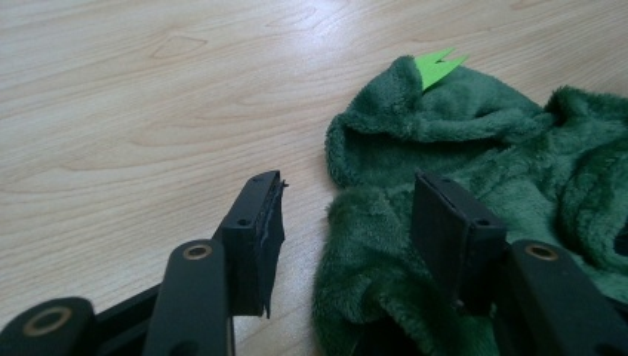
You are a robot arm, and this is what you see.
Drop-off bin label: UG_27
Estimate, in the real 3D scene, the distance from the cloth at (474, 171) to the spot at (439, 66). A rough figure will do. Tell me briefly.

roughly 5 centimetres

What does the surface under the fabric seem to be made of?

It seems to be made of wood, or something with a wood-grain finish.

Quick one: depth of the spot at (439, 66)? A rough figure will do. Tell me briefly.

Approximately 15 centimetres.

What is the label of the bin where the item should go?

The bin label is UG_27.

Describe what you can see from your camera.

A crumpled, fuzzy fabric item lies on a flat surface with a wood-grain look. A small jagged piece sticks out from its upper edge. The two fingers of my gripper are visible in the foreground, one of them over the fabric.

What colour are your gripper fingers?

My gripper fingers are black.

